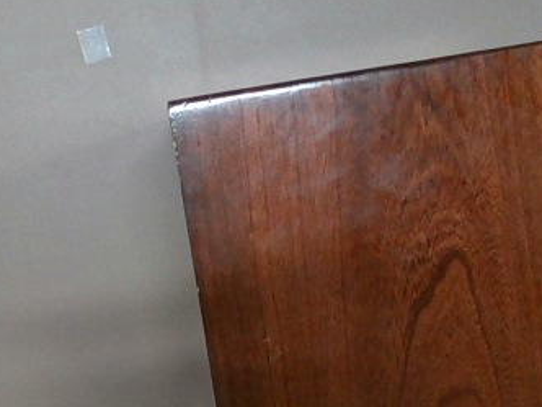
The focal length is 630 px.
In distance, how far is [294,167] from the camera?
380mm

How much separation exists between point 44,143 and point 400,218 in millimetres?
333

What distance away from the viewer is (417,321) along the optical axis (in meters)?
0.399

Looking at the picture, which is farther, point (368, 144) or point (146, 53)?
point (146, 53)

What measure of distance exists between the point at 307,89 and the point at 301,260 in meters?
0.100

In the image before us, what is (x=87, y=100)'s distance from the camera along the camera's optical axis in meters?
0.561

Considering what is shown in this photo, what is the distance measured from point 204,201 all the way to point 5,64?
0.955 ft

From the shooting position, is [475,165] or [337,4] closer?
[475,165]

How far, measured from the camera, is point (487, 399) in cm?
41.1

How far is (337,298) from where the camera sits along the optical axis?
0.391 metres

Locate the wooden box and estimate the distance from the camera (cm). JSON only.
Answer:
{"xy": [410, 316], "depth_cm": 39.9}

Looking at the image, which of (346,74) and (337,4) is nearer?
(346,74)

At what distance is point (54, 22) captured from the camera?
0.552 metres

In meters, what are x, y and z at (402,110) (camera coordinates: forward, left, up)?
(0.387, -0.074, 0.053)

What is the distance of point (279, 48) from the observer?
582mm

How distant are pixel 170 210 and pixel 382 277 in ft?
0.815

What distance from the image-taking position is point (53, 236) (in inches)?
22.31

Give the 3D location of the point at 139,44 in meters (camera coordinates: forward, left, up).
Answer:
(0.564, 0.117, 0.140)
